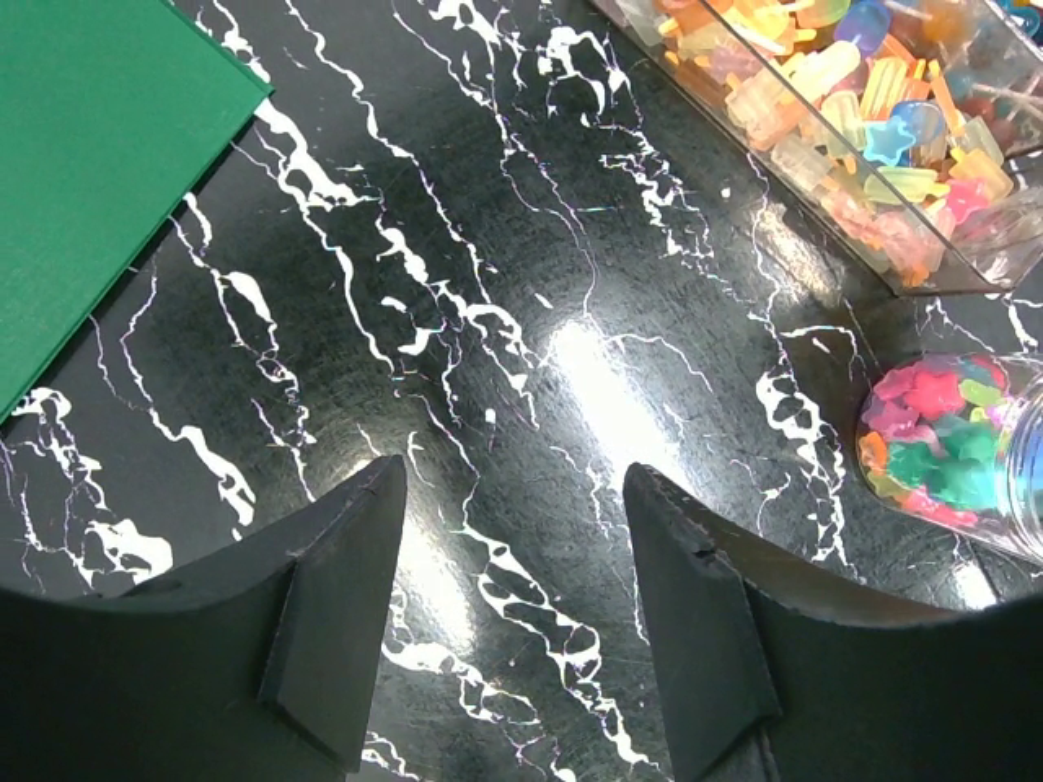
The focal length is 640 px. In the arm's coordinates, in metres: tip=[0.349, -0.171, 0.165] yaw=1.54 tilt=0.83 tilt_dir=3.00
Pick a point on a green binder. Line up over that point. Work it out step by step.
Green binder: pixel (121, 101)
Spot straight below the gripper: (482, 424)
Error right in the image ≈ -0.154 m
Error up in the image ≈ 0.138 m
Image right, in the arm's axes = (cos(yaw), sin(yaw)) = (cos(1.54), sin(1.54)) = (0.031, 1.000)
Image up, in the arm's axes = (-sin(yaw), cos(yaw)) = (-1.000, 0.031)
Move = error right × image right + error up × image up = -0.154 × (0.031, 1.000) + 0.138 × (-1.000, 0.031) = (-0.143, -0.150) m
Goal = tip + move = (0.349, -0.171) + (-0.143, -0.150) = (0.206, -0.321) m
Length of the move = √((-0.143)² + (-0.150)²) = 0.207 m
Lined up before the move (within 0.02 m)? 0.207 ≥ 0.02, so no
